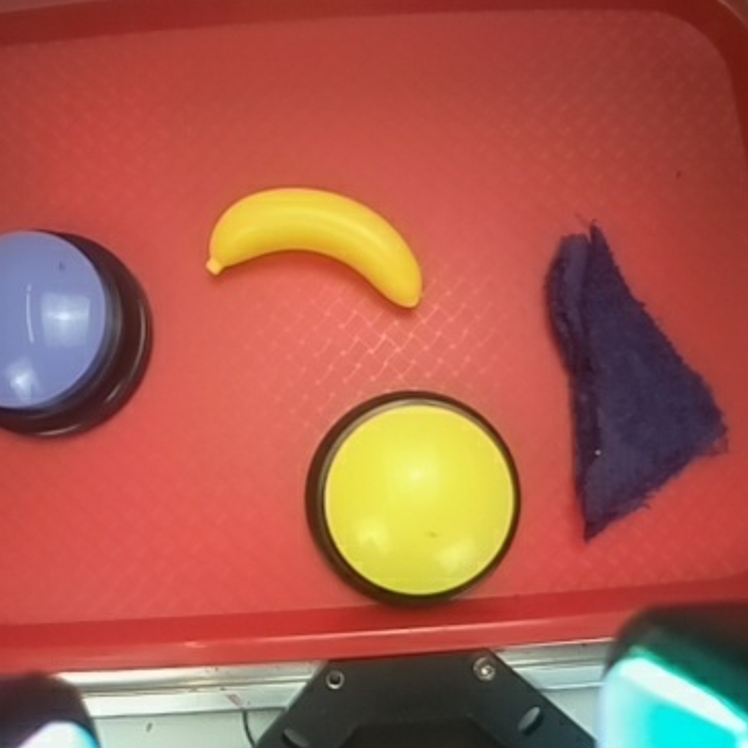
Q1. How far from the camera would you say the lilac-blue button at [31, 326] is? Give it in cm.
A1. 25.4 cm.

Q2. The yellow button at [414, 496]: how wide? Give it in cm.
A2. 8.0 cm.

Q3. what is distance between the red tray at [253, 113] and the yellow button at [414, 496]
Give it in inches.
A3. 7.3 in.

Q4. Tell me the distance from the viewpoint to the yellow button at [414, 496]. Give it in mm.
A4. 252 mm.

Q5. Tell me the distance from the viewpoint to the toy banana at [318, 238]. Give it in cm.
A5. 27.2 cm.

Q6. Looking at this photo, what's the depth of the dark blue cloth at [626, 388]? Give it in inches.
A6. 10.8 in.

